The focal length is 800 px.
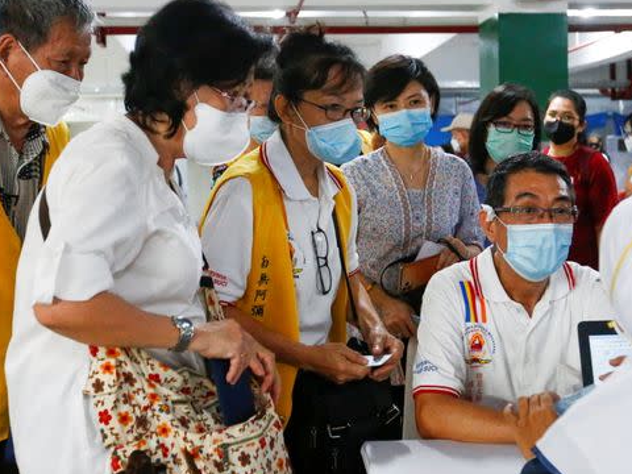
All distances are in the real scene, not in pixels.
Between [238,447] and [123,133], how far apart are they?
0.56 m

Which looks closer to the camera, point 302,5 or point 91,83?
point 302,5

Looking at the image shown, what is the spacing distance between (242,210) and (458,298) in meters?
0.57

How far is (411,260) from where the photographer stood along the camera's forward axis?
8.47ft

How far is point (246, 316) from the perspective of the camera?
6.10 feet

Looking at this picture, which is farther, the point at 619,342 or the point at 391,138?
the point at 391,138

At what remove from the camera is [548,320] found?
1951 millimetres

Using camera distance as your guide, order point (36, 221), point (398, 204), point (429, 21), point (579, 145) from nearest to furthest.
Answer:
1. point (36, 221)
2. point (398, 204)
3. point (579, 145)
4. point (429, 21)

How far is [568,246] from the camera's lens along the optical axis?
6.57 ft

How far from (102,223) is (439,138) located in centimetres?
1003

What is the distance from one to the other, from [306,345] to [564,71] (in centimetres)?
544

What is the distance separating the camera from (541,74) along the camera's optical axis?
659 centimetres

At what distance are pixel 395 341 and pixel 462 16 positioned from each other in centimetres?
662

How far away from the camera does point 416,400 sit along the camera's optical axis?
5.98ft

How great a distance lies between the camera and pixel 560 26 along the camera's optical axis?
663cm

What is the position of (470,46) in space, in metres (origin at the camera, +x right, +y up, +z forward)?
(2.31, 2.84, 11.85)

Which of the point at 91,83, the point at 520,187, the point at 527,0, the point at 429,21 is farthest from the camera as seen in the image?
the point at 91,83

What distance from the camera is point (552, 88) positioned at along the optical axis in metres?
6.64

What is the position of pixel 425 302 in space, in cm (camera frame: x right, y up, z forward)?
(27, -16, 198)

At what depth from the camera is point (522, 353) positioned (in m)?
1.93

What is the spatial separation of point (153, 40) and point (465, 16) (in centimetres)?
702

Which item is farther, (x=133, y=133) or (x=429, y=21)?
(x=429, y=21)

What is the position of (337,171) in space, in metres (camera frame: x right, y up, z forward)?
(0.06, 0.19, 2.27)
